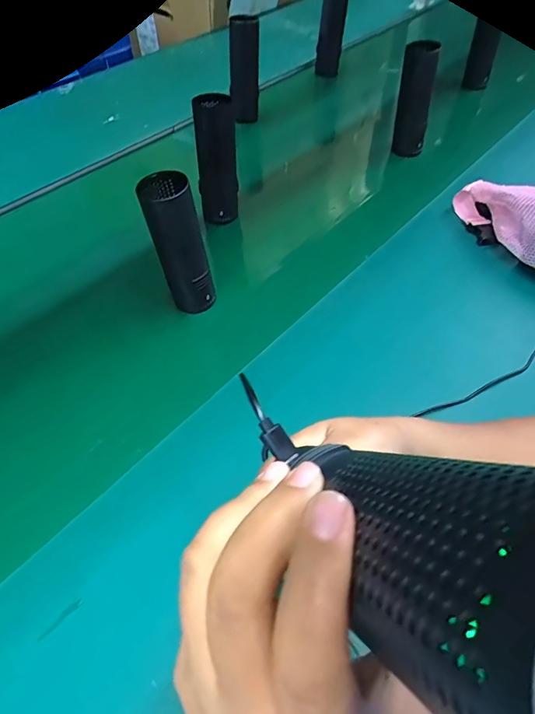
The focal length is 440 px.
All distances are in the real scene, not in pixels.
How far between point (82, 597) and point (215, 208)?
1.690ft

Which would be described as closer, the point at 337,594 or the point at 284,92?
the point at 337,594

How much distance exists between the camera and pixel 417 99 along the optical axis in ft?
2.35

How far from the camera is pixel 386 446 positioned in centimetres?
25.2

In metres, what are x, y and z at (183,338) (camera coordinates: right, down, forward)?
(-0.120, -0.026, 0.624)

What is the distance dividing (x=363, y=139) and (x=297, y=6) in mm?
784

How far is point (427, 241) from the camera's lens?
0.60 m

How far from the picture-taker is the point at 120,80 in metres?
0.98

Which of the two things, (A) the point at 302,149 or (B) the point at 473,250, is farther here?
(A) the point at 302,149

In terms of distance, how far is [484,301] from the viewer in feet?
1.89

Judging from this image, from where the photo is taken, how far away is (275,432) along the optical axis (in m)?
0.19

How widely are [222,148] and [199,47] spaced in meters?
0.67

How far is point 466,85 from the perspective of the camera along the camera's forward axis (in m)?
0.98

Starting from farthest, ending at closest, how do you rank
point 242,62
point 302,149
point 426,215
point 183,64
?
point 302,149
point 183,64
point 242,62
point 426,215

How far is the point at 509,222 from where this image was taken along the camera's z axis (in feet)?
1.88

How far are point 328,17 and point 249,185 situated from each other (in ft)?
1.16

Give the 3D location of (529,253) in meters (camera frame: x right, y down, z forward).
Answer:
(0.338, -0.133, 0.567)

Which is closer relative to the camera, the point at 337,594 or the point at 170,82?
the point at 337,594

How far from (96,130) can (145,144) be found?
0.11 m

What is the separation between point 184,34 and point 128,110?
482 mm

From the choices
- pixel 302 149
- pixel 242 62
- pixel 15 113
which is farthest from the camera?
pixel 302 149

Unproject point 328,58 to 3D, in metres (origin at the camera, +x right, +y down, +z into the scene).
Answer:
(0.129, -0.631, 0.931)

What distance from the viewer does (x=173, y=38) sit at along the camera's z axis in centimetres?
121.3
